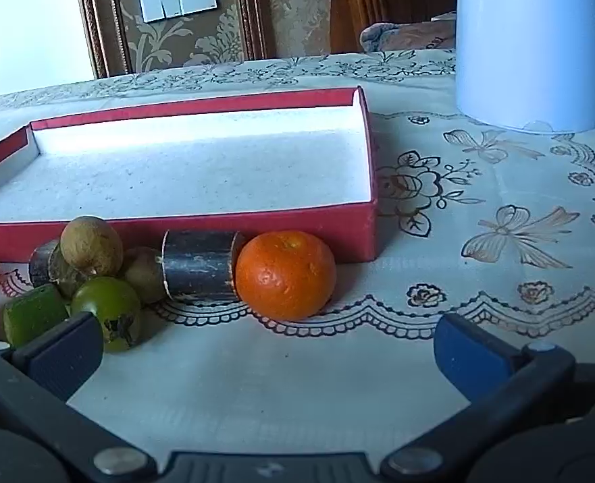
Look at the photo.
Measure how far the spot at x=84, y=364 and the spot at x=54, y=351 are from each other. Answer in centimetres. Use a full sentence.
Between the spot at x=84, y=364 and the spot at x=54, y=351, the distance is 1.6 centimetres.
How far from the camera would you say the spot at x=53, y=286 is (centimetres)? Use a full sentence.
The distance from the camera to the spot at x=53, y=286 is 21.2 centimetres.
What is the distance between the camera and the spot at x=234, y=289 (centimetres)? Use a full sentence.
The camera is separated from the spot at x=234, y=289 by 22.6 centimetres.
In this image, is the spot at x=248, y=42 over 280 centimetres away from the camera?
no
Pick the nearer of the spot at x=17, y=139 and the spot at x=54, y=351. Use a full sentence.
Between the spot at x=17, y=139 and the spot at x=54, y=351, the one that comes first in depth is the spot at x=54, y=351.
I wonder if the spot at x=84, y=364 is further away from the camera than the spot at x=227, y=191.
no
